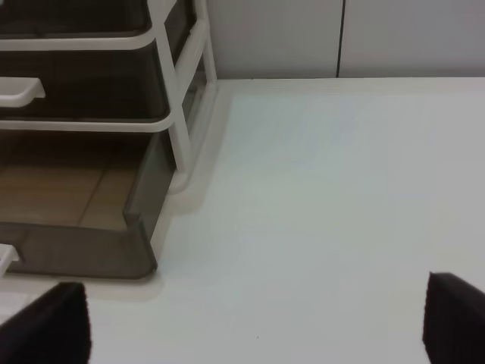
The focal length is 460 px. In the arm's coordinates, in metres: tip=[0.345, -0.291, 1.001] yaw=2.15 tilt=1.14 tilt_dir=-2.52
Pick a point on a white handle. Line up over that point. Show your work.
White handle: at (19, 91)
Going straight down, the gripper lands: below the image
Gap right in the image ≈ -0.200 m
Gap up in the image ≈ 0.275 m
Image right, in the arm's axes = (cos(yaw), sin(yaw)) = (cos(2.15), sin(2.15)) = (-0.547, 0.837)
Image up, in the arm's axes = (-sin(yaw), cos(yaw)) = (-0.837, -0.547)
Move = gap right * image right + gap up * image up = -0.200 * (-0.547, 0.837) + 0.275 * (-0.837, -0.547) = (-0.121, -0.318) m
New position = tip + move = (0.345, -0.291) + (-0.121, -0.318) = (0.224, -0.609) m
Distance to move = sqrt((-0.121)^2 + (-0.318)^2) = 0.340 m
Lined up before moving (within 0.02 m)? 0.340 >= 0.02, so no
